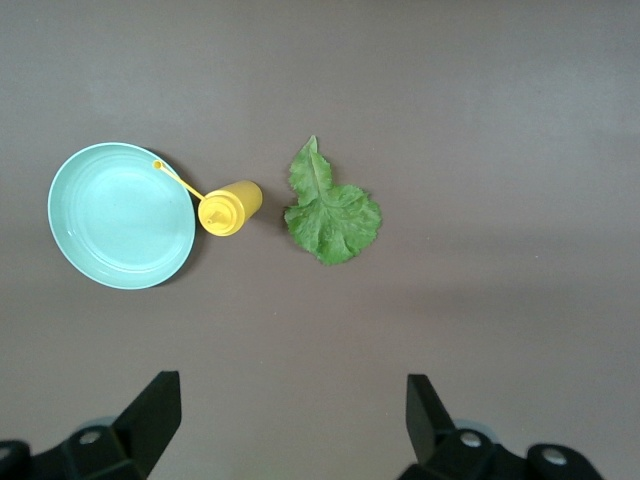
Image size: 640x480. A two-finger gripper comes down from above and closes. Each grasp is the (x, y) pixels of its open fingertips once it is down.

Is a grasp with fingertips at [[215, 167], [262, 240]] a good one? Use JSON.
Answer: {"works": false, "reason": "slips"}

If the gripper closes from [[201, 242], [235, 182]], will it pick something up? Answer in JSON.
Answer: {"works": true}

